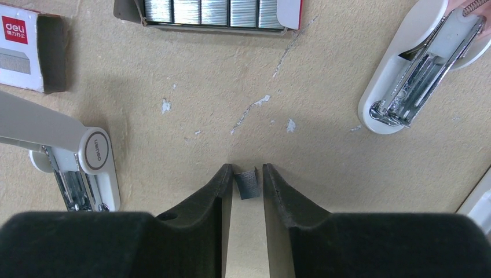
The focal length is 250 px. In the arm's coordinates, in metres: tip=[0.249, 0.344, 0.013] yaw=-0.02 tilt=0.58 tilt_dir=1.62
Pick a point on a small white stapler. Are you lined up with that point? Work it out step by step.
Small white stapler: pixel (69, 147)
Going straight down, the gripper lands at: (247, 167)
Offset right in the picture ≈ -0.081 m
Offset up in the picture ≈ 0.022 m
Picture right, in the arm's axes = (cos(yaw), sin(yaw)) = (cos(-0.02), sin(-0.02)) = (1.000, -0.020)
Picture up, in the arm's axes = (-sin(yaw), cos(yaw)) = (0.020, 1.000)
Move = offset right * picture right + offset up * picture up = -0.081 * (1.000, -0.020) + 0.022 * (0.020, 1.000) = (-0.081, 0.024) m
New position = tip + move = (0.249, 0.344) + (-0.081, 0.024) = (0.168, 0.368) m
Distance to move = sqrt((-0.081)^2 + 0.024^2) = 0.084 m
Lined up (within 0.02 m)? 0.084 >= 0.02, so no
